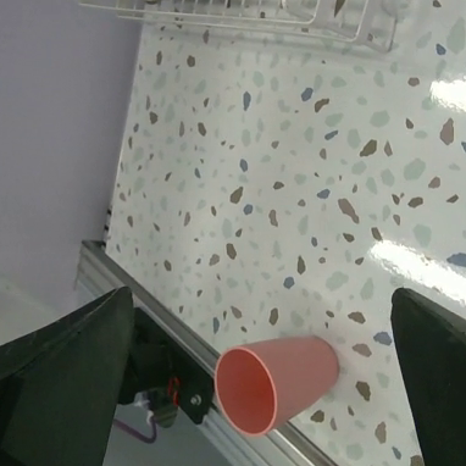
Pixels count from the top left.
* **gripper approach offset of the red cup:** 8.1 centimeters
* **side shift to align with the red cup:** right by 1.7 centimeters
